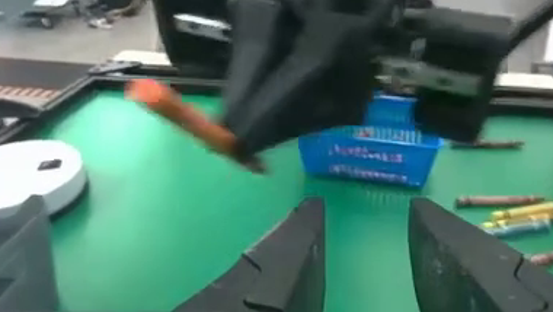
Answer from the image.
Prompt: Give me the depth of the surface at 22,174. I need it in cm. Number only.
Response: 47.1

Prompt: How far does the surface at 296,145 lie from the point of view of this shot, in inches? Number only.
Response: 22.3

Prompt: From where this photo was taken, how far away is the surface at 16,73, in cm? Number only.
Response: 321.9

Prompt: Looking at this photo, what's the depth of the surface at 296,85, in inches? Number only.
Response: 7.8

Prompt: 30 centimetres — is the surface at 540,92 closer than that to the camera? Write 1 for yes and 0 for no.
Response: 0

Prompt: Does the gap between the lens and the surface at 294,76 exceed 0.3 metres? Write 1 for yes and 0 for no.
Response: 0

